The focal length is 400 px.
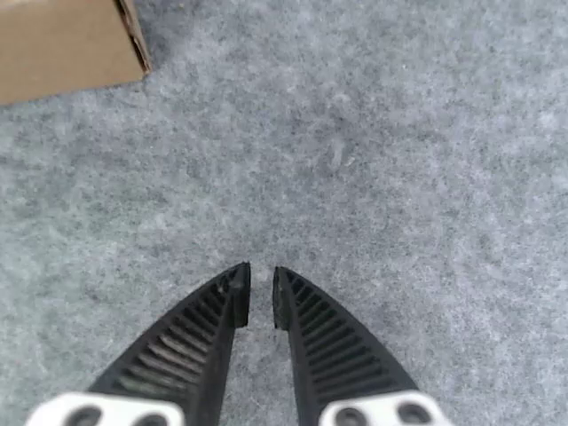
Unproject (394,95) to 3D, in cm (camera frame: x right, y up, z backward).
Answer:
(5.5, 6.3, -21.4)

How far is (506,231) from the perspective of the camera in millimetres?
215

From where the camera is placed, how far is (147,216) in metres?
0.194

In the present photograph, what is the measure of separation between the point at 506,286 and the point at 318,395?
16.9 cm

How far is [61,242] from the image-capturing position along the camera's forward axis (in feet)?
0.617

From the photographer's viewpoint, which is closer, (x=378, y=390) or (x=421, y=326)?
(x=378, y=390)

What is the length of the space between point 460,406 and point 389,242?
9.0 centimetres

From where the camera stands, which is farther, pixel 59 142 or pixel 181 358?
pixel 59 142

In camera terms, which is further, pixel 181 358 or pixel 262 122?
pixel 262 122

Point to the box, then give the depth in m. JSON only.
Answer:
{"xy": [67, 40], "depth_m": 0.152}

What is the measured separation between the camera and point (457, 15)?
222 millimetres

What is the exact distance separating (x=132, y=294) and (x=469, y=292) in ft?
0.555

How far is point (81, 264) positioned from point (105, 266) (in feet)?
0.035

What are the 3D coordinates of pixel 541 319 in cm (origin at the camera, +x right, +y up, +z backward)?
(13.4, -5.7, -21.4)

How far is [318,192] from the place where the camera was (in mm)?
205

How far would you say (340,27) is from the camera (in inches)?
8.37

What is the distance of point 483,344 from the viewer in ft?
0.686

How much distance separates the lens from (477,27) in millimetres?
223
